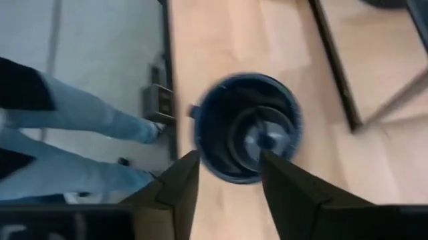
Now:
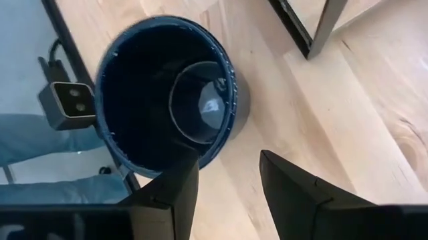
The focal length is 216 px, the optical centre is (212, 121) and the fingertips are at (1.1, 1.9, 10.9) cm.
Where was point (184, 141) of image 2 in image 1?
[232, 160]
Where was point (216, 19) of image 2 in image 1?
[290, 79]
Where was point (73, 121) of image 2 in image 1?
[158, 116]
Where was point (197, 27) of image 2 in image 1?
[284, 88]
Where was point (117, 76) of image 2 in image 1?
[217, 101]
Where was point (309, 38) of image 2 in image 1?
[360, 121]
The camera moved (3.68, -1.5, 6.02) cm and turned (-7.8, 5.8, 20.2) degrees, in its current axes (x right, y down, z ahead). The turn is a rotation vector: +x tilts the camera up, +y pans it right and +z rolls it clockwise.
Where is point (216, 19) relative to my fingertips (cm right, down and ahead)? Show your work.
Match in image 1: (290, 79)
Lens distortion: small
Corrected for the turn = (290, 79) rotated by (7.8, -5.8, -20.2) degrees = (245, 28)
Shift in x = 245 − 216 = 29 px
Pixels from centre = 245 − 212 = 33 px
Depth = (focal length × move right − pixels from centre × move ahead) ÷ shift = (216 × 3.68 − 33 × 6.02) ÷ 29 = (794.88 − 198.66) ÷ 29 = 596.22 ÷ 29 = 20.6 cm
Right of the camera = (x − centre x) × depth ÷ focal length = (216 − 212) × 20.6 ÷ 216 = 0.4 cm
Down from the camera = (y − centre y) × depth ÷ focal length = (19 − 121) × 20.6 ÷ 216 = -9.7 cm
Offset = (right, down, depth) − fingertips = (0.4, -9.7, 20.6) − (1.1, 1.9, 10.9) = (-0.7, -11.6, 9.7) cm
Between the fingers? no
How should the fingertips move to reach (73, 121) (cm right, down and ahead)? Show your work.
Match in image 1: (158, 116)
Lens distortion: small
Corrected for the turn = (158, 116) rotated by (7.8, -5.8, -20.2) degrees = (131, 110)
Shift in x = 131 − 73 = 58 px
Pixels from centre = 131 − 212 = -81 px
Depth = (focal length × move right − pixels from centre × move ahead) ÷ shift = (216 × 3.68 − (-81) × 6.02) ÷ 58 = (794.88 − (-487.62)) ÷ 58 = 1282.5 ÷ 58 = 22.1 cm
Right of the camera ≈ -14.4 cm
Down from the camera ≈ -0.1 cm
Offset = (right, down, depth) − fingertips = (-14.4, -0.1, 22.1) − (1.1, 1.9, 10.9) = (-15.5, -2.0, 11.2) cm
Between the fingers? no
